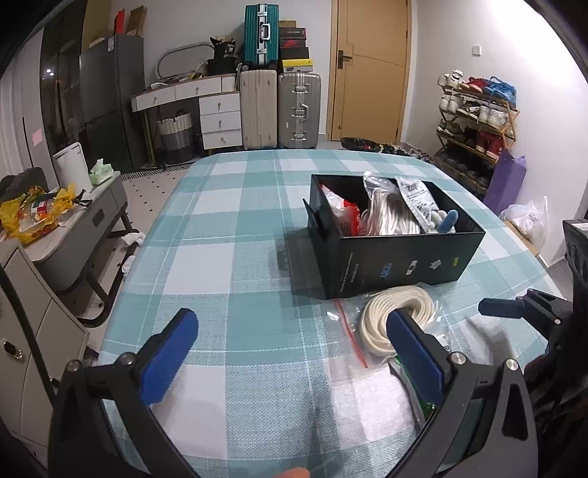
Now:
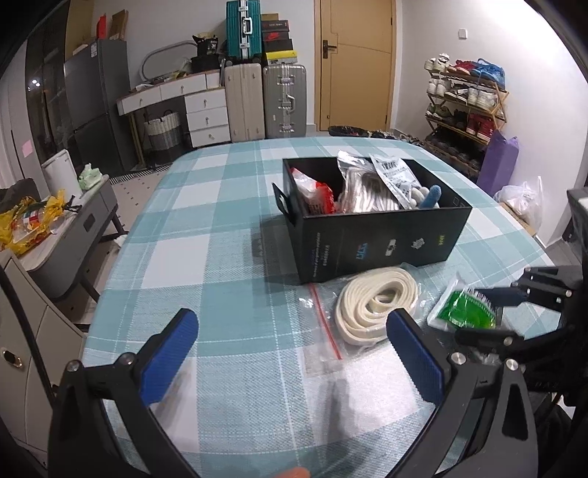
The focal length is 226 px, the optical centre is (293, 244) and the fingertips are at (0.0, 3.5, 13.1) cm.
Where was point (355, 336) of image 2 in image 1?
[379, 347]
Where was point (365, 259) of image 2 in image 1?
[388, 277]
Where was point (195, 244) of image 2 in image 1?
[219, 252]
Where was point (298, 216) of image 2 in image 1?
[330, 233]
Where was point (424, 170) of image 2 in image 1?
[441, 193]
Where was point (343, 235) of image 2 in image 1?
[370, 255]
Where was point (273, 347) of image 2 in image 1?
[302, 358]
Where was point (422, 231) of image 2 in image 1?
[440, 253]
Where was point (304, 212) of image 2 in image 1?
[339, 232]
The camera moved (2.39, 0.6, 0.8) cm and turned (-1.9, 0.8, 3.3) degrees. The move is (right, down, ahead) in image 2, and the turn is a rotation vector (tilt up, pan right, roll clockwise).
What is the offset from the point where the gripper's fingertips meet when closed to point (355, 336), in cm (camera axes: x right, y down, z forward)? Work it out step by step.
In image 1: (379, 347)
Lens distortion: too large to triangulate
Depth by eye ≈ 14.5 cm
Right of the camera ≈ 4.4 cm
Down from the camera ≈ 6.4 cm
Offset = (right, down, depth) - fingertips = (4.4, 6.4, 14.5) - (0.0, 3.5, 13.1) = (4.4, 2.9, 1.4) cm
Between the fingers? no
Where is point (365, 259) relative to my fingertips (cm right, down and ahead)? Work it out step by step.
In image 1: (388, 277)
Lens distortion: too large to triangulate
Depth by eye ≈ 18.7 cm
Right of the camera ≈ 6.2 cm
Down from the camera ≈ 1.2 cm
Offset = (right, down, depth) - fingertips = (6.2, 1.2, 18.7) - (0.0, 3.5, 13.1) = (6.2, -2.3, 5.6) cm
Between the fingers? no
